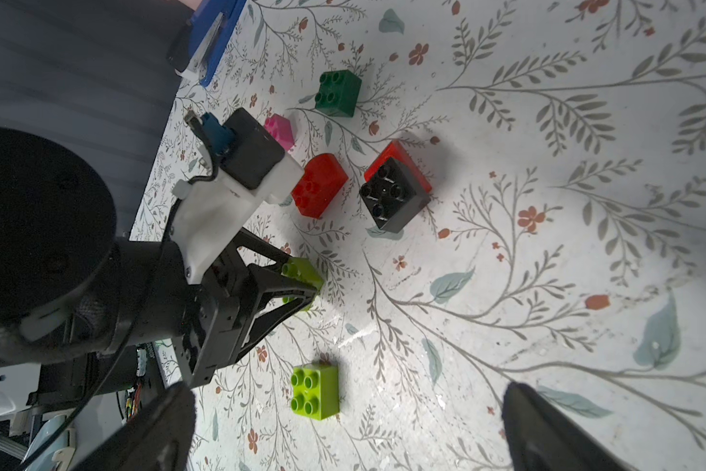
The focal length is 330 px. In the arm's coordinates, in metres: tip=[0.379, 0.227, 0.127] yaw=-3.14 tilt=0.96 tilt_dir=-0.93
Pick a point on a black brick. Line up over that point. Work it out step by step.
Black brick: pixel (392, 198)
Going straight down, the gripper lands at: (490, 358)
Gap right in the image: about -0.038 m
Gap up in the image: about 0.086 m
Image right, in the arm's axes = (cos(yaw), sin(yaw)) = (cos(-3.14), sin(-3.14)) = (-1.000, -0.002)
Image up, in the arm's axes = (-sin(yaw), cos(yaw)) = (0.002, -1.000)
Move = gap right * image right + gap up * image up = -0.038 * (-1.000, -0.002) + 0.086 * (0.002, -1.000) = (0.038, -0.086) m
New position = tip + move = (0.379, 0.227) + (0.038, -0.086) = (0.417, 0.141) m
Distance to move = sqrt(0.038^2 + (-0.086)^2) = 0.094 m
Lined up already (within 0.02 m)? 0.094 >= 0.02, so no
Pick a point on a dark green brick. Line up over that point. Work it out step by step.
Dark green brick: pixel (337, 92)
Going straight down, the gripper lands at: (490, 358)
Gap right in the image: about -0.101 m
Gap up in the image: about 0.190 m
Image right, in the arm's axes = (cos(yaw), sin(yaw)) = (cos(-3.14), sin(-3.14)) = (-1.000, -0.002)
Image up, in the arm's axes = (-sin(yaw), cos(yaw)) = (0.002, -1.000)
Move = gap right * image right + gap up * image up = -0.101 * (-1.000, -0.002) + 0.190 * (0.002, -1.000) = (0.101, -0.190) m
New position = tip + move = (0.379, 0.227) + (0.101, -0.190) = (0.480, 0.037) m
Distance to move = sqrt(0.101^2 + (-0.190)^2) = 0.215 m
Lined up already (within 0.02 m)? 0.215 >= 0.02, so no
